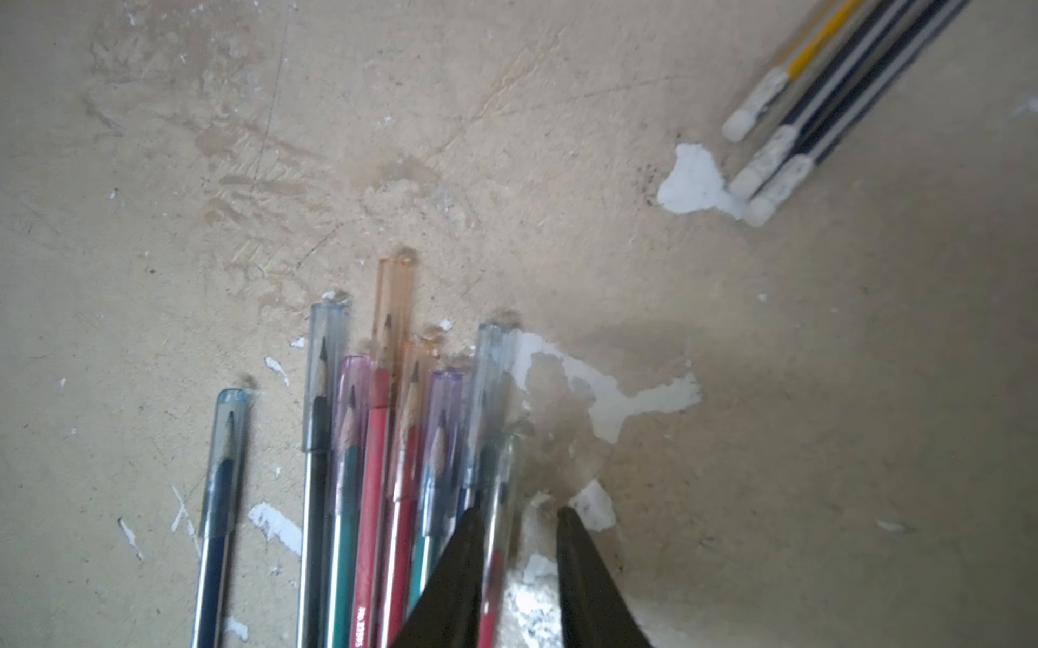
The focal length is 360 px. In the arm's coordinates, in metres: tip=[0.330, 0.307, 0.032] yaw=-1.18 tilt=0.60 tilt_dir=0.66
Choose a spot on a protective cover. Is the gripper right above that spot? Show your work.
Protective cover: pixel (393, 303)
Spot straight below the gripper: (530, 503)
Offset right in the image ≈ -0.046 m
Offset up in the image ≈ 0.059 m
Image right, in the arm's axes = (cos(yaw), sin(yaw)) = (cos(-1.18), sin(-1.18)) = (0.381, -0.925)
Image up, in the arm's axes = (-sin(yaw), cos(yaw)) = (0.925, 0.381)
Move = offset right · image right + offset up · image up = -0.046 · (0.381, -0.925) + 0.059 · (0.925, 0.381) = (0.037, 0.065) m
Target = tip + move = (0.330, 0.307) + (0.037, 0.065) = (0.367, 0.372) m
Distance to move = √(0.037² + 0.065²) = 0.075 m
Lined up (within 0.02 m)? 0.075 ≥ 0.02, so no
